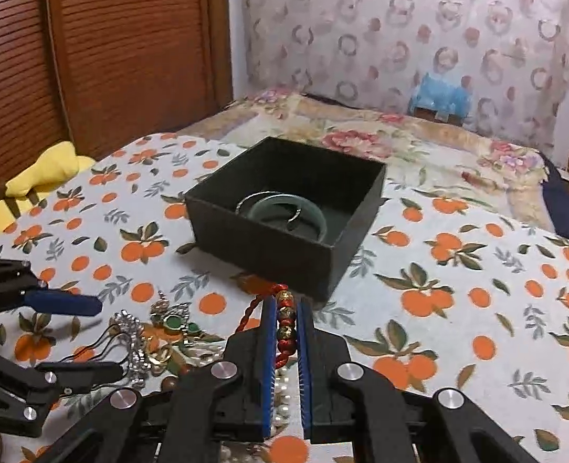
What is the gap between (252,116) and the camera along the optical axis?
1257mm

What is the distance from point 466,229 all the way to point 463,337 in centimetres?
13.0

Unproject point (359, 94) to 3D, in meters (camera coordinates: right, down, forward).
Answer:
(0.503, -0.916, 1.989)

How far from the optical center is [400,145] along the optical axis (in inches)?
44.66

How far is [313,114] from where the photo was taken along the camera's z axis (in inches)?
53.17

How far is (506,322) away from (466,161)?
101.5 cm

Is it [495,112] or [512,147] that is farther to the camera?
[495,112]

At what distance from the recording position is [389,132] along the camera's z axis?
3.975 ft

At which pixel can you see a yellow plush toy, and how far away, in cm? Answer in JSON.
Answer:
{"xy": [35, 183], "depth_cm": 55.7}

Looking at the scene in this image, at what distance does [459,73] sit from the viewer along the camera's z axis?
161.3 cm

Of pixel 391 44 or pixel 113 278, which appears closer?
pixel 113 278

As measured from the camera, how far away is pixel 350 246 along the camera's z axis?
0.792 ft

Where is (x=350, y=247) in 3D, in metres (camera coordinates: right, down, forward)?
(0.049, 0.012, 0.239)

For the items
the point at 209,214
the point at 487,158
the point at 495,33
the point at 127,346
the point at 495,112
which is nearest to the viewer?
the point at 127,346

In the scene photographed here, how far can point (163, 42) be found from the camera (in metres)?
1.003

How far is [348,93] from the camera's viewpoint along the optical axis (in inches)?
79.49

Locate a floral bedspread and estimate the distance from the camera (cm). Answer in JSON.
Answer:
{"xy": [393, 141], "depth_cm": 116.3}

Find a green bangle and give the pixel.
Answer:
(283, 210)

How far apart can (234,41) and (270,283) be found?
7.658 feet

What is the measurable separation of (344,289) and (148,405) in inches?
7.52
